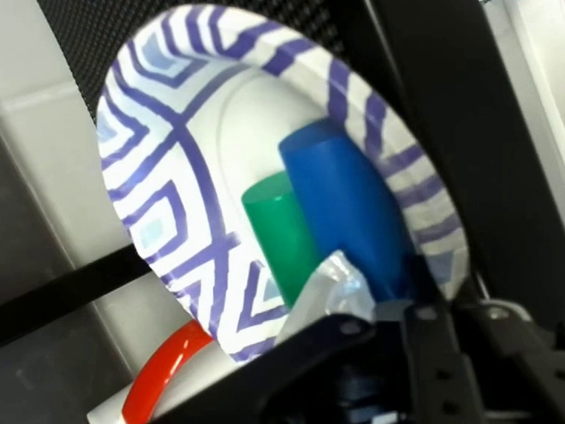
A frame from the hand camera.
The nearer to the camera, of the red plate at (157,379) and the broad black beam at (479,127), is the broad black beam.
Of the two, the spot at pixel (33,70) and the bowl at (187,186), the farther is the spot at pixel (33,70).
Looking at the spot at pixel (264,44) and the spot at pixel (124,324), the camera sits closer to the spot at pixel (264,44).
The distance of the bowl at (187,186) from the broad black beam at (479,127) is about 11.0 centimetres.
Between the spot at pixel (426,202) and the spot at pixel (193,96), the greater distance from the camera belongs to the spot at pixel (193,96).
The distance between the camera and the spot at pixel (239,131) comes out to 19.2 centimetres.
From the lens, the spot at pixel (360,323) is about 12.0 centimetres away.
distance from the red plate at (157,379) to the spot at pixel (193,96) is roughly 14.3 centimetres
